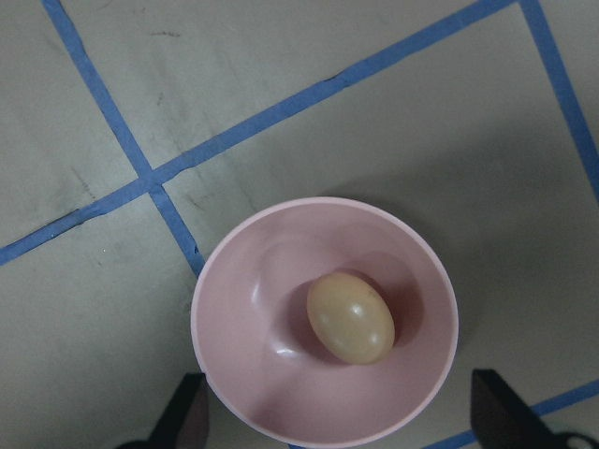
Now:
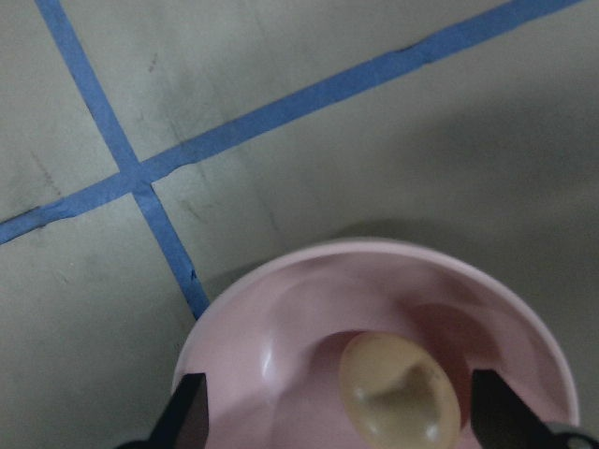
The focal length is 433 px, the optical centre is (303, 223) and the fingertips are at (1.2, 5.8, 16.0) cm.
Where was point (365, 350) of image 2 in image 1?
[323, 285]
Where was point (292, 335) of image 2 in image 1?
[273, 287]
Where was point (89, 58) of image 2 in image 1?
[113, 98]
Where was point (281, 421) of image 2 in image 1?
[270, 352]
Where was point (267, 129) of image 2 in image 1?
[242, 139]
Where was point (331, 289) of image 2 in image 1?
[297, 248]
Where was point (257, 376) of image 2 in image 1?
[249, 320]
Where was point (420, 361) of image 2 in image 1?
[361, 286]
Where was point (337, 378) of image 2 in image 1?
[307, 312]
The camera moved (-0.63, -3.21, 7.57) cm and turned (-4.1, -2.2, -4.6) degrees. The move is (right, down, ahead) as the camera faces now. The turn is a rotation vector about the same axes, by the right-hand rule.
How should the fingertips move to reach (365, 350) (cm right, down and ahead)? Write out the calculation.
Match in image 1: (323, 285)
Lens distortion: small
Without the rotation = (323, 285) rotated by (4.1, 2.2, 4.6) degrees = (336, 256)
Disparity in y = 256 - 350 = -94 px
Pixels from centre = 256 - 223 = 33 px
Depth = (focal length * move down - pixels from centre * move ahead) / disparity = (433 * (-3.21) - 33 * 7.57) / (-94) = (-1389.93 - 249.81) / (-94) = -1639.74 / (-94) = 17.4 cm
Right of the camera = (x - centre x) * depth / focal length = (365 - 303) * 17.4 / 433 = 2.5 cm
Down from the camera = (y - centre y) * depth / focal length = (350 - 223) * 17.4 / 433 = 5.1 cm
From the fingertips = (right, down, depth) - fingertips = (2.5, 5.1, 17.4) - (1.2, 5.8, 16.0) = (1.3, -0.7, 1.4) cm
If I closed now, would that point be between the fingertips? maybe
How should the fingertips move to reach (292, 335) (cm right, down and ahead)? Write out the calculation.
Match in image 1: (273, 287)
Lens distortion: small
Without the rotation = (273, 287) rotated by (4.1, 2.2, 4.6) degrees = (286, 254)
Disparity in y = 254 - 335 = -81 px
Pixels from centre = 254 - 223 = 31 px
Depth = (focal length * move down - pixels from centre * move ahead) / disparity = (433 * (-3.21) - 31 * 7.57) / (-81) = (-1389.93 - 234.67) / (-81) = -1624.6 / (-81) = 20.1 cm
Right of the camera = (x - centre x) * depth / focal length = (292 - 303) * 20.1 / 433 = -0.5 cm
Down from the camera = (y - centre y) * depth / focal length = (335 - 223) * 20.1 / 433 = 5.2 cm
From the fingertips = (right, down, depth) - fingertips = (-0.5, 5.2, 20.1) - (1.2, 5.8, 16.0) = (-1.7, -0.6, 4.1) cm
If I closed now, would that point be between the fingertips? no
